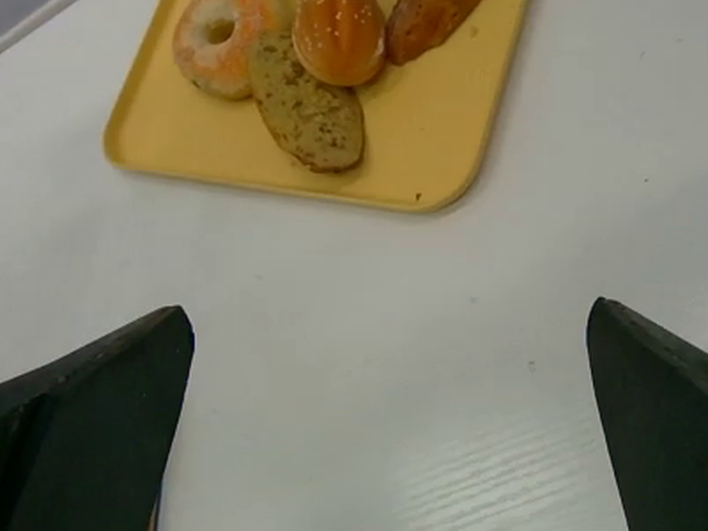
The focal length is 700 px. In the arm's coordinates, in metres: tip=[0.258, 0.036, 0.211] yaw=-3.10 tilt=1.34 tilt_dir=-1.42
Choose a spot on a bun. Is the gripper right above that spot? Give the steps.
Bun: pixel (340, 22)
Spot straight below the gripper: (599, 442)
Gap right in the picture ≈ -0.102 m
Gap up in the picture ≈ 0.228 m
Picture right, in the arm's axes = (cos(yaw), sin(yaw)) = (cos(-3.10), sin(-3.10)) = (-0.999, -0.042)
Picture up, in the arm's axes = (-sin(yaw), cos(yaw)) = (0.042, -0.999)
Move = gap right * picture right + gap up * picture up = -0.102 * (-0.999, -0.042) + 0.228 * (0.042, -0.999) = (0.111, -0.223) m
New position = tip + move = (0.258, 0.036) + (0.111, -0.223) = (0.369, -0.187) m
Distance to move = sqrt(0.111^2 + (-0.223)^2) = 0.249 m
Lined up (within 0.02 m)? 0.249 >= 0.02, so no
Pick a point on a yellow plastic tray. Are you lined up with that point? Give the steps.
Yellow plastic tray: pixel (430, 107)
Spot straight below the gripper: (599, 442)
Gap right in the picture ≈ -0.070 m
Gap up in the picture ≈ 0.190 m
Picture right, in the arm's axes = (cos(yaw), sin(yaw)) = (cos(-3.10), sin(-3.10)) = (-0.999, -0.042)
Picture up, in the arm's axes = (-sin(yaw), cos(yaw)) = (0.042, -0.999)
Move = gap right * picture right + gap up * picture up = -0.070 * (-0.999, -0.042) + 0.190 * (0.042, -0.999) = (0.078, -0.187) m
New position = tip + move = (0.258, 0.036) + (0.078, -0.187) = (0.336, -0.151) m
Distance to move = sqrt(0.078^2 + (-0.187)^2) = 0.203 m
Lined up (within 0.02 m)? 0.203 >= 0.02, so no
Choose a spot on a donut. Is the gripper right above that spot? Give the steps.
Donut: pixel (218, 30)
Spot straight below the gripper: (599, 442)
Gap right in the picture ≈ -0.210 m
Gap up in the picture ≈ 0.277 m
Picture right, in the arm's axes = (cos(yaw), sin(yaw)) = (cos(-3.10), sin(-3.10)) = (-0.999, -0.042)
Picture up, in the arm's axes = (-sin(yaw), cos(yaw)) = (0.042, -0.999)
Move = gap right * picture right + gap up * picture up = -0.210 * (-0.999, -0.042) + 0.277 * (0.042, -0.999) = (0.221, -0.268) m
New position = tip + move = (0.258, 0.036) + (0.221, -0.268) = (0.479, -0.232) m
Distance to move = sqrt(0.221^2 + (-0.268)^2) = 0.347 m
Lined up (within 0.02 m)? 0.347 >= 0.02, so no
